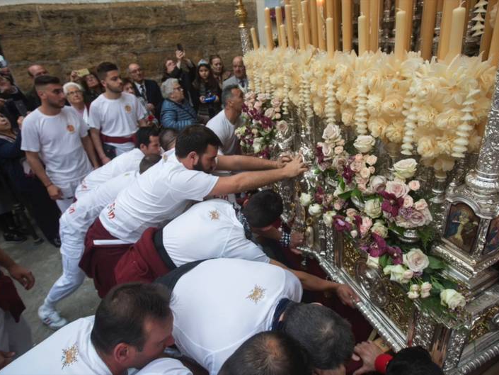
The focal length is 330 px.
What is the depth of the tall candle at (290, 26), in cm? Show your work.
Edges: (288, 4), (292, 47)
Actual size ≈ 34.8 cm
Apparent size = √((292 − 288)² + (47 − 4)²) = 43 px
Depth = focal length × actual size / apparent size = 330 × 34.8 / 43 = 267.1 cm
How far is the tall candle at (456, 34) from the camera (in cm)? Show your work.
Edges: (460, 3), (453, 57)
Actual size ≈ 19.7 cm
Apparent size = √((460 − 453)² + (57 − 3)²) = 54 px
Depth = focal length × actual size / apparent size = 330 × 19.7 / 54 = 120.4 cm
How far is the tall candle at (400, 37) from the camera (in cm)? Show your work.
Edges: (400, 9), (399, 58)
Actual size ≈ 20.8 cm
Apparent size = √((400 − 399)² + (58 − 9)²) = 49 px
Depth = focal length × actual size / apparent size = 330 × 20.8 / 49 = 140.1 cm
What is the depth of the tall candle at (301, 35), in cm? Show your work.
Edges: (300, 22), (303, 49)
Actual size ≈ 19.4 cm
Apparent size = √((303 − 300)² + (49 − 22)²) = 27 px
Depth = focal length × actual size / apparent size = 330 × 19.4 / 27 = 237.1 cm
